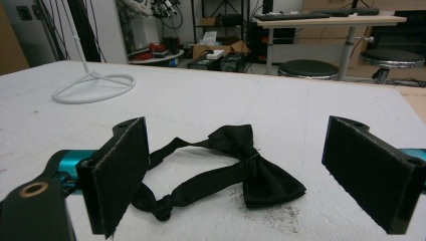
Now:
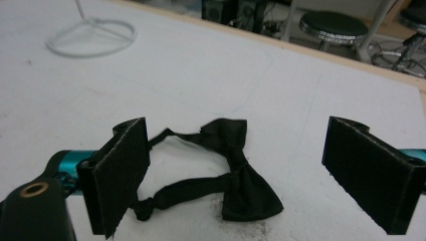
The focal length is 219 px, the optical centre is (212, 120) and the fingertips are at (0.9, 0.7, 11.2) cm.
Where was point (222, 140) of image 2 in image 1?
[231, 140]
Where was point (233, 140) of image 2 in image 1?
[242, 138]
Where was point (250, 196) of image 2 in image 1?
[270, 181]
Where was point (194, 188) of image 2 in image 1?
[211, 179]
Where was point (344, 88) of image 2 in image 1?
[332, 97]
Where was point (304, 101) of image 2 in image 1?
[300, 109]
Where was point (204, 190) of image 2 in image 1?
[222, 181]
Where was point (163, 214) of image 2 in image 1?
[183, 213]
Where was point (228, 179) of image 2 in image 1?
[245, 165]
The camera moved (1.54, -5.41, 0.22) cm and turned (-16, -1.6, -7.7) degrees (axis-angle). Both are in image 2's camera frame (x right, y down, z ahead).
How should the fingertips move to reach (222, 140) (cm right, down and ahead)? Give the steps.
Same point in image 1: (231, 140)
Lens distortion: small
Without the rotation = (231, 140) rotated by (16, 1.6, 7.7) degrees = (239, 81)
Shift in y = 81 - 140 = -59 px
Pixels from centre = 81 - 120 = -39 px
Depth = (focal length · move down - pixels from centre · move ahead) / shift = (219 · (-5.41) - (-39) · 0.22) / (-59) = (-1184.79 - (-8.58)) / (-59) = -1176.21 / (-59) = 19.9 cm
Right of the camera = (x - centre x) · depth / focal length = (222 - 212) · 19.9 / 219 = 0.9 cm
Down from the camera = (y - centre y) · depth / focal length = (140 - 120) · 19.9 / 219 = 1.8 cm
From the fingertips = (right, down, depth) - fingertips = (0.9, 1.8, 19.9) - (0.9, 0.7, 11.2) = (0.0, 1.1, 8.7) cm
Would the fingertips close on that exact spot? no
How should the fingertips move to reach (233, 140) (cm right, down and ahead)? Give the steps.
Same point in image 1: (242, 138)
Lens distortion: small
Without the rotation = (242, 138) rotated by (16, 1.6, 7.7) degrees = (250, 81)
Shift in y = 81 - 140 = -59 px
Pixels from centre = 81 - 120 = -39 px
Depth = (focal length · move down - pixels from centre · move ahead) / shift = (219 · (-5.41) - (-39) · 0.22) / (-59) = (-1184.79 - (-8.58)) / (-59) = -1176.21 / (-59) = 19.9 cm
Right of the camera = (x - centre x) · depth / focal length = (233 - 212) · 19.9 / 219 = 1.9 cm
Down from the camera = (y - centre y) · depth / focal length = (140 - 120) · 19.9 / 219 = 1.8 cm
From the fingertips = (right, down, depth) - fingertips = (1.9, 1.8, 19.9) - (0.9, 0.7, 11.2) = (1.0, 1.1, 8.7) cm
Would the fingertips close on that exact spot? no
